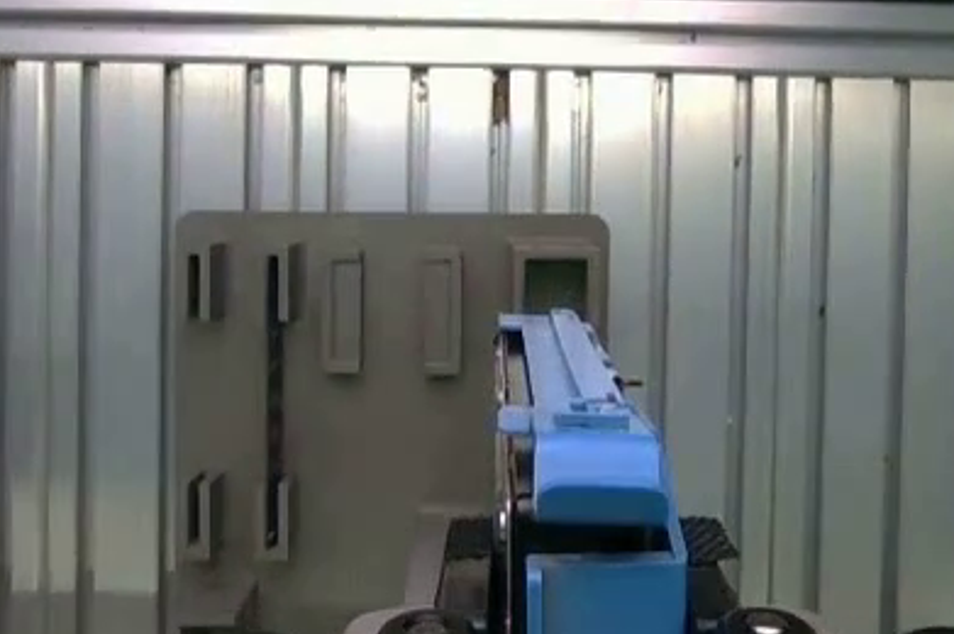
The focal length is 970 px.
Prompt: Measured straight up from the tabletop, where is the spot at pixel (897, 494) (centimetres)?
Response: 0.0 centimetres.

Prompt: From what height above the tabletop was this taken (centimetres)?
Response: 47.4 centimetres.

